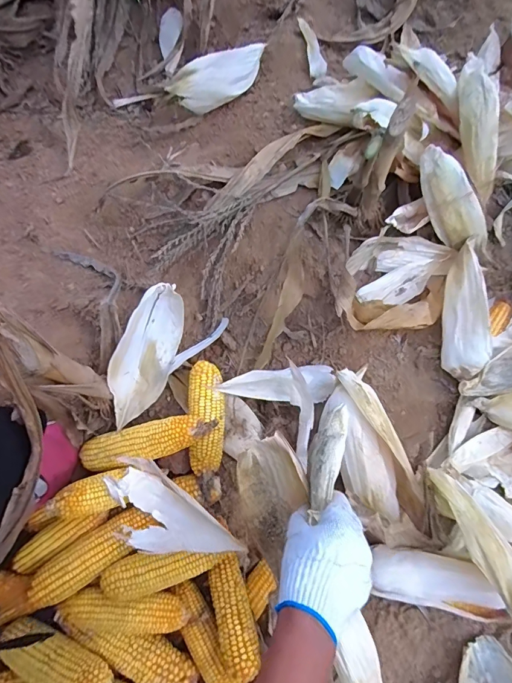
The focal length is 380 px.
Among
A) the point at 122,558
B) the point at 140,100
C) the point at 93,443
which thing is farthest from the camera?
the point at 140,100

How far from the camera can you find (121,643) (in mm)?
479

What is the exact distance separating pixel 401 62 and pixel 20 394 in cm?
74.7

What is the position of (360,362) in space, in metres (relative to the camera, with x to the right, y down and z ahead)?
(0.173, 0.035, 0.626)

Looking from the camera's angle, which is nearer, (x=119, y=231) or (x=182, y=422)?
(x=182, y=422)

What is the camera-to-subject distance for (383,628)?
18.88 inches

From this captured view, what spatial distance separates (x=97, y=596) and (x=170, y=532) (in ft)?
0.389

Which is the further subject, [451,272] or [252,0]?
[252,0]

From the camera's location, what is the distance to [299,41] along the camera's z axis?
0.803 m

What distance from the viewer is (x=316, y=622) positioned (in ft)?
1.004

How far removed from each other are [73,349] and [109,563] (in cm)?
30.7

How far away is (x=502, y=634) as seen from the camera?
493 mm

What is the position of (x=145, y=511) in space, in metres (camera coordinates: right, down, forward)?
(-0.143, 0.220, 0.492)

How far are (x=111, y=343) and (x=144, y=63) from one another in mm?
651

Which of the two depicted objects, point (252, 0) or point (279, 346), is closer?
point (279, 346)

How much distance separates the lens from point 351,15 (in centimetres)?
91.4

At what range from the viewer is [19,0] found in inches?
32.94

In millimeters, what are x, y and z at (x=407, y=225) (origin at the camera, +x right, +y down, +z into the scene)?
(243, -187, 609)

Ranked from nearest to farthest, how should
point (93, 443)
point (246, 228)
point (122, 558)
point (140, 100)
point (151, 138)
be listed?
point (122, 558)
point (93, 443)
point (246, 228)
point (151, 138)
point (140, 100)

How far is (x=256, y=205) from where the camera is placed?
62.9 cm

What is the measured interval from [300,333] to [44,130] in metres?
0.676

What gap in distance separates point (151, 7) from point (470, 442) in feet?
3.520

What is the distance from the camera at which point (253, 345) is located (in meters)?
0.614
